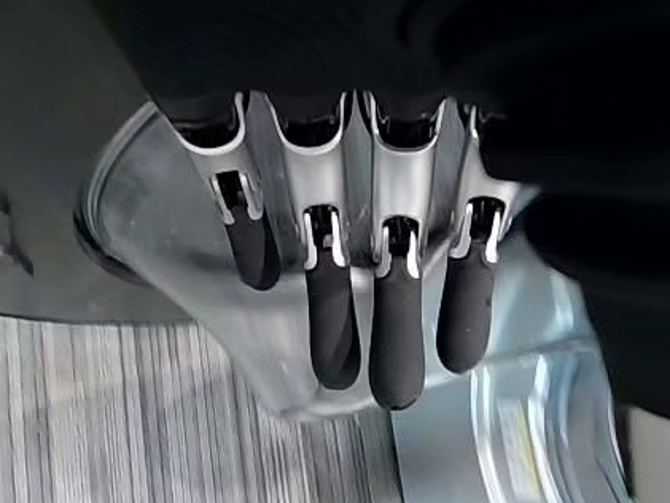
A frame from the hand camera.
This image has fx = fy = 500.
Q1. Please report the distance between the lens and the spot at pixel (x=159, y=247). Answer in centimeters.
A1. 17.9 centimeters

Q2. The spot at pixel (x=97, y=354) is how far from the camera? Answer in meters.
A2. 0.590 meters

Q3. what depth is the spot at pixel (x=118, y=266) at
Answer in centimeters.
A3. 22.2 centimeters

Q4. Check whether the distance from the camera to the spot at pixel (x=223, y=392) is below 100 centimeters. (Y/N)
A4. Y

